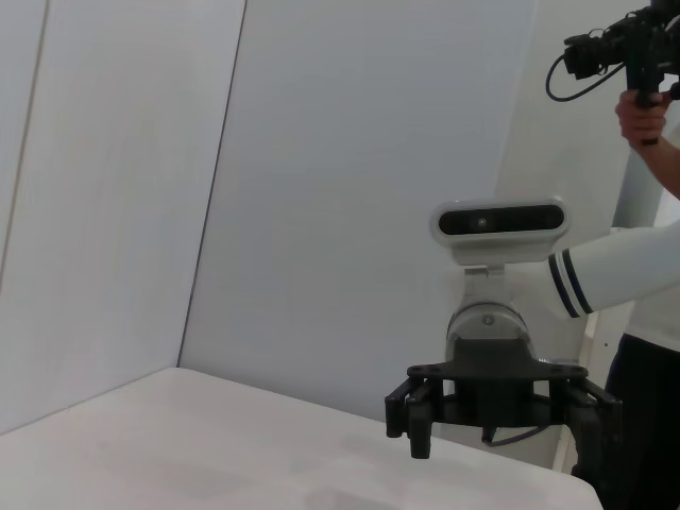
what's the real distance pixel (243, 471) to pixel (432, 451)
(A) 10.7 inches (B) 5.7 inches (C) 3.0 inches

(A) 10.7 inches

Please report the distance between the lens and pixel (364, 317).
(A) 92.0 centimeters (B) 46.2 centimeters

(A) 92.0 centimeters

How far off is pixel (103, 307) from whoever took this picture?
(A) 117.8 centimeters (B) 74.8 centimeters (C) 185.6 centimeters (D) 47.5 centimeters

(B) 74.8 centimeters

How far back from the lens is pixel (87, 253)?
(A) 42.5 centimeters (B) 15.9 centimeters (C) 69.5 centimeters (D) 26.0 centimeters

(C) 69.5 centimeters

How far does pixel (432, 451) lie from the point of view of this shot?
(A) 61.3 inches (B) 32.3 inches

(B) 32.3 inches

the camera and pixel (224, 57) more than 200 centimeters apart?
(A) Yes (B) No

(B) No

